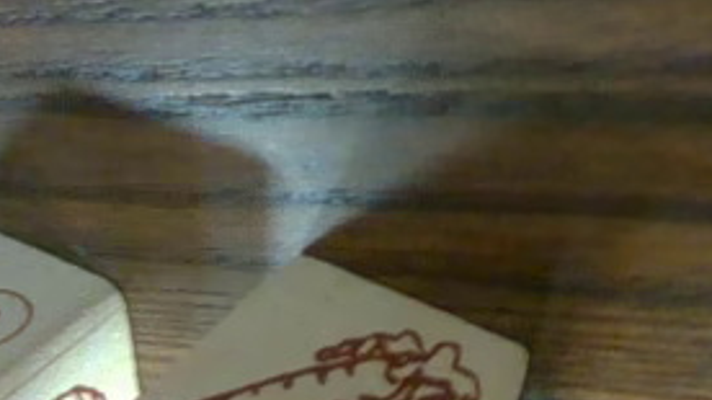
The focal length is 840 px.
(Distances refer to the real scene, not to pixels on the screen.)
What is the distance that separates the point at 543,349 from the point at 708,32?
0.128 feet

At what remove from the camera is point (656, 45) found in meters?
0.066

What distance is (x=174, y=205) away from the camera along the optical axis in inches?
4.16

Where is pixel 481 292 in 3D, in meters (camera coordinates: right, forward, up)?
(0.013, 0.088, -0.010)

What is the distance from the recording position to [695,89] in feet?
0.216

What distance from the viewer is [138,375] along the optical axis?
0.127m

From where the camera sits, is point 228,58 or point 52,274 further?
point 52,274

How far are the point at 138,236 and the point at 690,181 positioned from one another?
70 mm

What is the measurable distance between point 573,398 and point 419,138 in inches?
1.31

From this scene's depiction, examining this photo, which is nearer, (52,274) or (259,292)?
(259,292)

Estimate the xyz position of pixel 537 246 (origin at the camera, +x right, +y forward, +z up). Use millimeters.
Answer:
(18, 81, -5)

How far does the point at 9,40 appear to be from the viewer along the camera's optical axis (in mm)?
106

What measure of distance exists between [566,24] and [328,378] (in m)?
0.041

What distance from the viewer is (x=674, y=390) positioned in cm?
8.1

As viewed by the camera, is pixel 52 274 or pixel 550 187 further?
pixel 52 274

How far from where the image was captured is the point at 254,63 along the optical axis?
0.089m

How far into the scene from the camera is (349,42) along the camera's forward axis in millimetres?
82

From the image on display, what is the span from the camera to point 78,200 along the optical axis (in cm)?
11.4

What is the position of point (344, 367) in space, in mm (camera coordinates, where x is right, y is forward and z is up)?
(-1, 86, -17)

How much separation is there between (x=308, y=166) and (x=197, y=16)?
18mm

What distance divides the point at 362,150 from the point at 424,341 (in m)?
0.021
